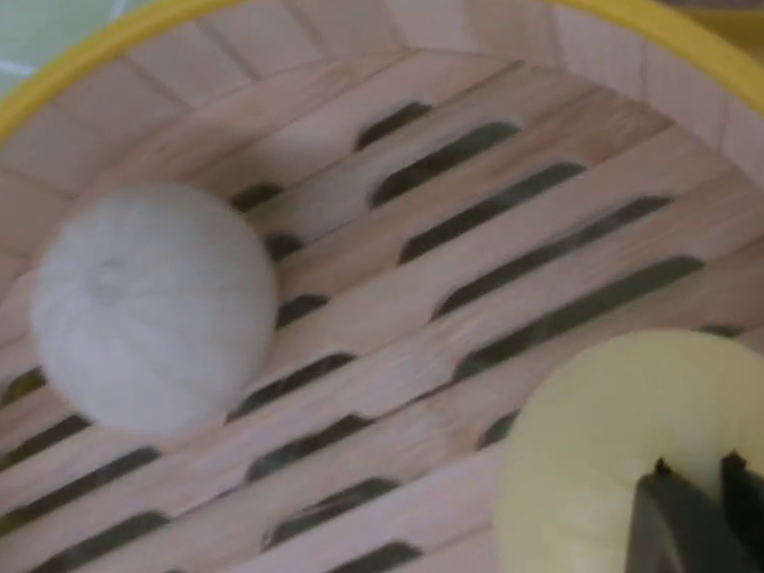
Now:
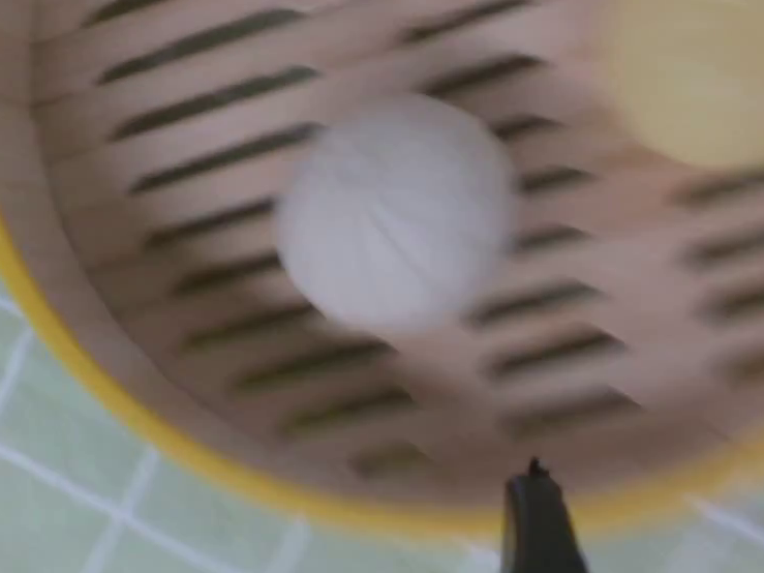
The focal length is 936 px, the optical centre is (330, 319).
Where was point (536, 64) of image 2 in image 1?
[420, 546]
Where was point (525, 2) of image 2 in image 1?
[399, 480]
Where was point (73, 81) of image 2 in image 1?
out of view
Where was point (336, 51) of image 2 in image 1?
[217, 545]
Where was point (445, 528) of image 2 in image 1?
out of view
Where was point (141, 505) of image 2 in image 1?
out of view
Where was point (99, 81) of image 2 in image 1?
out of view
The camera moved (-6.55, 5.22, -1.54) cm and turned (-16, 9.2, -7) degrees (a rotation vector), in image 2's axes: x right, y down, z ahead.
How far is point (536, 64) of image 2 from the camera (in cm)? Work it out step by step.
In image 1: (420, 546)
Lens distortion: small
With the camera's turn undone = (420, 546) rotated by (16, -9.2, 7) degrees = (257, 280)
Shift in x = 257 − 536 = -279 px
Pixels from centre = 257 − 330 = -73 px
Depth = (focal length × move right − pixels from centre × move ahead) / shift = (936 × (-6.55) − (-73) × (-1.54)) / (-279) = (-6130.8 − 112.42) / (-279) = -6243.22 / (-279) = 22.4 cm
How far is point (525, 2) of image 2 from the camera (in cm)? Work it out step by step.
In image 1: (399, 480)
Lens distortion: small
With the camera's turn undone = (399, 480) rotated by (16, -9.2, 7) degrees = (244, 215)
Shift in x = 244 − 525 = -281 px
Pixels from centre = 244 − 330 = -86 px
Depth = (focal length × move right − pixels from centre × move ahead) / shift = (936 × (-6.55) − (-86) × (-1.54)) / (-281) = (-6130.8 − 132.44) / (-281) = -6263.24 / (-281) = 22.3 cm
